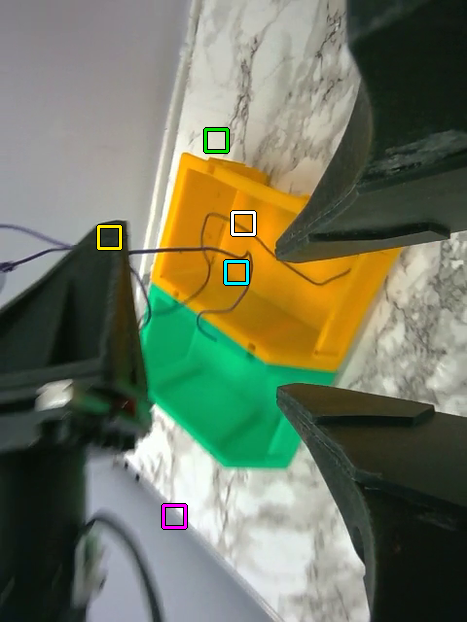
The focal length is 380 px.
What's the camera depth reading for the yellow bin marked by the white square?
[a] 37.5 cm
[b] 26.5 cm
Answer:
a
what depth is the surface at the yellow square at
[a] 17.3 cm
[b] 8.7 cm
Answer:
a
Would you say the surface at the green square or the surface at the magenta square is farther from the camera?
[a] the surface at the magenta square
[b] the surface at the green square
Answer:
a
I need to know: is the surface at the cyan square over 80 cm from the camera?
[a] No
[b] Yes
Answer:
a
